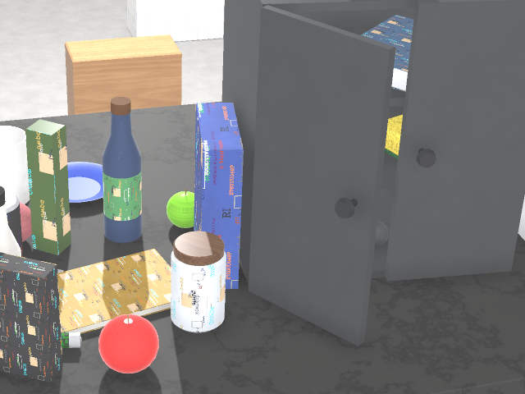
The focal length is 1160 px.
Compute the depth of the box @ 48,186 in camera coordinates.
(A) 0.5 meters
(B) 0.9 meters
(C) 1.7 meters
C
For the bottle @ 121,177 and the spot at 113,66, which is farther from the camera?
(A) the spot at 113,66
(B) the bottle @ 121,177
A
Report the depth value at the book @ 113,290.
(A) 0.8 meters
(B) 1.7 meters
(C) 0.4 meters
B
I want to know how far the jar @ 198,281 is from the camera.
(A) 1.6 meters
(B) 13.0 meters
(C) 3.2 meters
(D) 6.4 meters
A
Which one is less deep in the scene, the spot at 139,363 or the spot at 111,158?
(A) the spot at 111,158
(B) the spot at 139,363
B
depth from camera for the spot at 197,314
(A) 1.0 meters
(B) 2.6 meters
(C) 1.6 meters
C
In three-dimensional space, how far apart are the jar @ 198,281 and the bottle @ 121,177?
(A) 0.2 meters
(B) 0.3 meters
B
